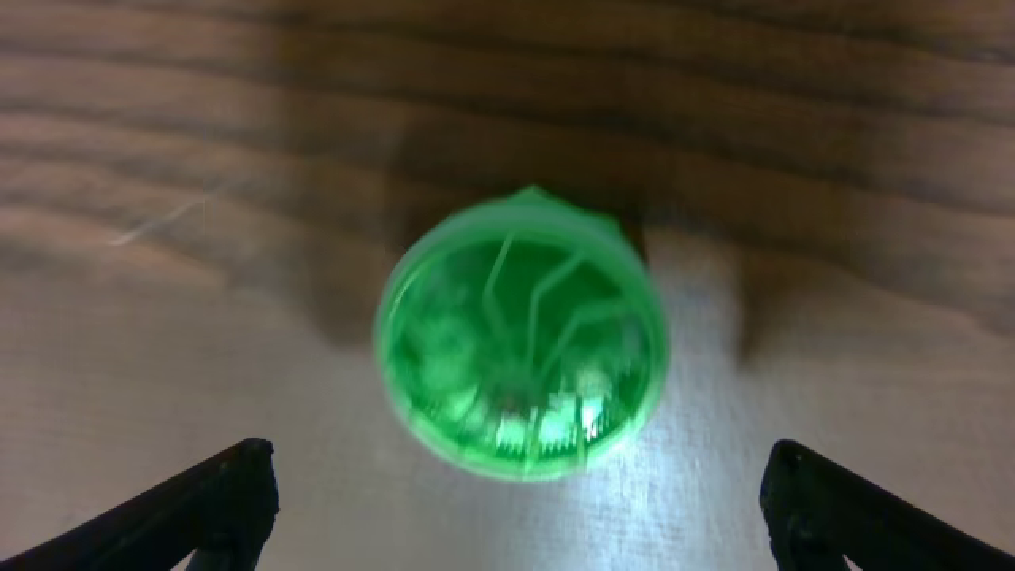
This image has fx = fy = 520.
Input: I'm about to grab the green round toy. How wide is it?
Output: I'd estimate 4.9 cm.
